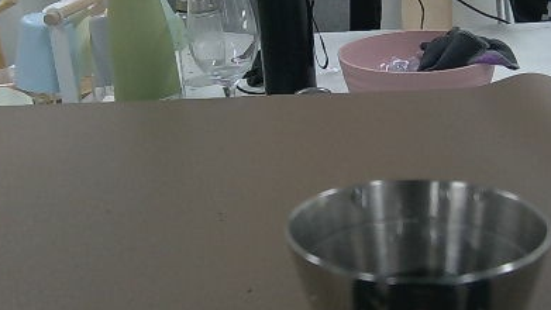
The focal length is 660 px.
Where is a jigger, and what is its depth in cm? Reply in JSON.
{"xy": [416, 268], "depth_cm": 14.0}
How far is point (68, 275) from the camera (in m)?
0.37
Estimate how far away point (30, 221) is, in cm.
43.3
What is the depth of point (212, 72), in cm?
71.9
